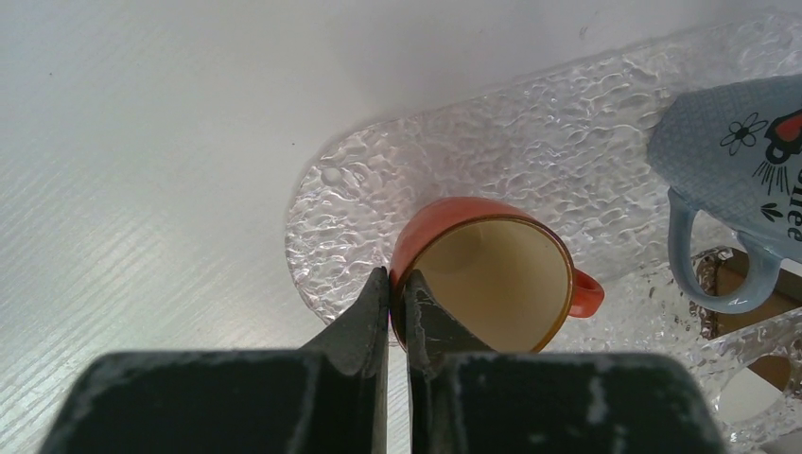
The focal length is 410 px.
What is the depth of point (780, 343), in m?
0.179
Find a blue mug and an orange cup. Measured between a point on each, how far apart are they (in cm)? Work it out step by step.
Blue mug: pixel (725, 144), depth ≈ 15.3 cm
Orange cup: pixel (491, 259), depth ≈ 16.4 cm
Gap in the image plane ≈ 9.8 cm
Depth gap = 16.4 − 15.3 = 1.1 cm
Distance = √(gap in the image plane² + depth gap²) = √(9.8² + 1.1²) = 9.9 cm
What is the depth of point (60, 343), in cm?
18.8
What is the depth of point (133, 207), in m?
0.173
